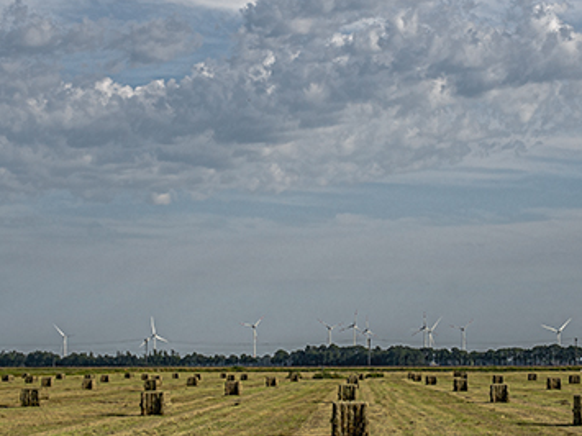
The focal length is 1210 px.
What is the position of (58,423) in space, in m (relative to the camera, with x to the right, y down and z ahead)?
(-8.58, 7.64, 44.81)

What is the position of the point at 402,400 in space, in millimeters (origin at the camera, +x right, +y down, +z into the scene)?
(5998, 9851, 64233)

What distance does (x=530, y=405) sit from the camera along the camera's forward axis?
56.9m

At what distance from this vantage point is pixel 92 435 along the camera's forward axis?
38.4m

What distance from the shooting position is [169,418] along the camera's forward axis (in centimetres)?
4797

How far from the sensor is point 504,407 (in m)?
55.4

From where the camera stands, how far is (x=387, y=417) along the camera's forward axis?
4824cm

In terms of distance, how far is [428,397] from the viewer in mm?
68614

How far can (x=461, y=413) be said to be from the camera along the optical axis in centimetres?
4956

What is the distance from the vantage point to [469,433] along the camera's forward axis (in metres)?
37.6

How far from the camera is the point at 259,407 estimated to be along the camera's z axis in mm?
57291
